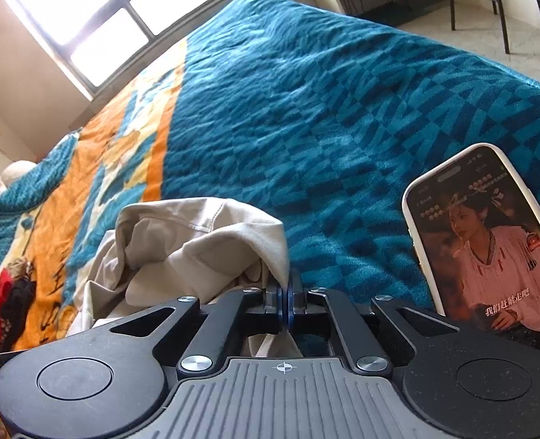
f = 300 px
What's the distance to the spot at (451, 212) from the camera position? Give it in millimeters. 162 mm
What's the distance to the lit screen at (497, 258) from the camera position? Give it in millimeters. 129 mm
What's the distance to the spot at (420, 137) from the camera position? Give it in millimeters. 211 mm
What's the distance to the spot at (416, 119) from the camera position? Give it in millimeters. 218 mm
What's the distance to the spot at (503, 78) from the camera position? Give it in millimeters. 172 mm
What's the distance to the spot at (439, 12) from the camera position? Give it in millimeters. 1375 mm
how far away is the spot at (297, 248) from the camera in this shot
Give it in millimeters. 229 mm
